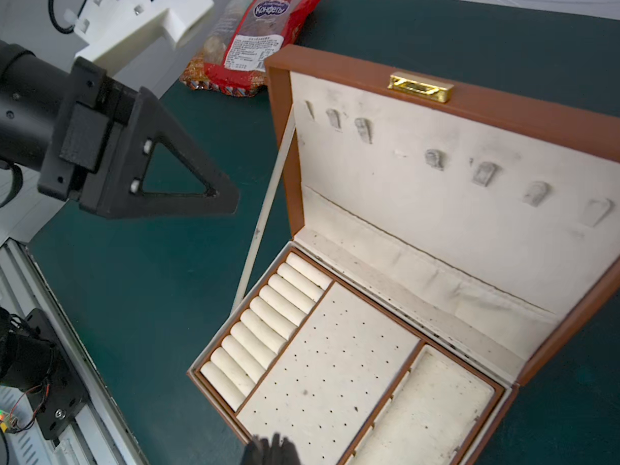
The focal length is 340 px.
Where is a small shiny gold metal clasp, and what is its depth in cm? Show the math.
Location: (409, 83)
Opposite edges: (390, 79), (450, 94)
Size in pixels = √((450 − 390)² + (94 − 79)²) = 62 px
True size ≈ 3.5 cm
Distance = focal length × true size / size in pixels = 340 × 3.5 / 62 = 19.2 cm
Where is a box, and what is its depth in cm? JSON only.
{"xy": [480, 208], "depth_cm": 22.3}
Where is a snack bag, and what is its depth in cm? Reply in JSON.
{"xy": [260, 23], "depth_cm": 59.5}
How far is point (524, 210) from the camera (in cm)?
20.8
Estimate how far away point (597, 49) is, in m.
0.421
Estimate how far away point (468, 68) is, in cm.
47.5
